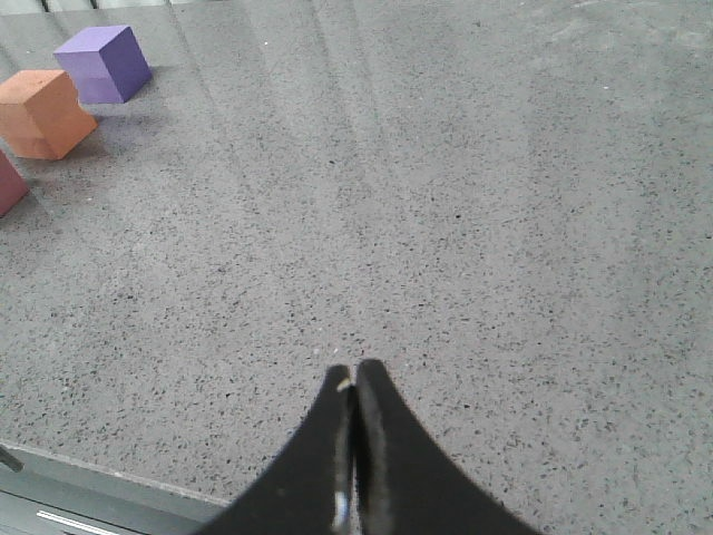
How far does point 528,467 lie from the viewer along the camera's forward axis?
10.01 inches

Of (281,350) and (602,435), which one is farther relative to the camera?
(281,350)

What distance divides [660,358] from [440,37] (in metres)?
0.416

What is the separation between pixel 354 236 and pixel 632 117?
236 millimetres

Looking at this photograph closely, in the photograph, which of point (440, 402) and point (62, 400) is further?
point (62, 400)

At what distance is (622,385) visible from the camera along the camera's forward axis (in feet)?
0.900

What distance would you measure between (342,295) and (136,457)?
14.6 centimetres

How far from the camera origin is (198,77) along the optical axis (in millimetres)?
615

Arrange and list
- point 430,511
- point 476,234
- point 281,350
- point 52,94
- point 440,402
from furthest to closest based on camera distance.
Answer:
point 52,94
point 476,234
point 281,350
point 440,402
point 430,511

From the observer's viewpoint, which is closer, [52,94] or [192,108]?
[52,94]

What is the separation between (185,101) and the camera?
1.895 feet

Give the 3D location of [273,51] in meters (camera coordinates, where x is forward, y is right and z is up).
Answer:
(0.629, -0.091, 0.231)

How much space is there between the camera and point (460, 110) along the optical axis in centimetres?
47.5

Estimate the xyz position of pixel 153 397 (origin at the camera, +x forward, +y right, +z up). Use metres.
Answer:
(0.319, -0.115, -0.082)

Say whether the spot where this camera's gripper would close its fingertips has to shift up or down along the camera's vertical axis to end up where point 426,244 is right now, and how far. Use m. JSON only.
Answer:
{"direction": "up", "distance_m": 0.039}

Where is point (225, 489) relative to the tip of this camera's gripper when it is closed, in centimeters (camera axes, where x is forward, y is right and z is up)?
(15.5, -6.6, -8.4)

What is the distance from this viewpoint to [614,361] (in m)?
0.284

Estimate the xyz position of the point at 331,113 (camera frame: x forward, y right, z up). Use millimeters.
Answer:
(510, -20, 131)

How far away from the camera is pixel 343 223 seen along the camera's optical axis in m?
0.398

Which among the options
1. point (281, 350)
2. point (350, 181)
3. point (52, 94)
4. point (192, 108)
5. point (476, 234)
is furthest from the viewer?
point (192, 108)

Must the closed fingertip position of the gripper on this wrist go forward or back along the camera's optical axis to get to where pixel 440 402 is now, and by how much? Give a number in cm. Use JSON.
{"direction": "forward", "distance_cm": 16.8}

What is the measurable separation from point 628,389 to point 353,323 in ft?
0.490

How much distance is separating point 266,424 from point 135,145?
1.140ft

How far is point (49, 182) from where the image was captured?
509 millimetres

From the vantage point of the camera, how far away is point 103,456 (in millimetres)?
297

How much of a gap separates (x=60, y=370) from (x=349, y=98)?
336mm

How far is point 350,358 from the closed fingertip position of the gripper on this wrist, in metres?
0.199
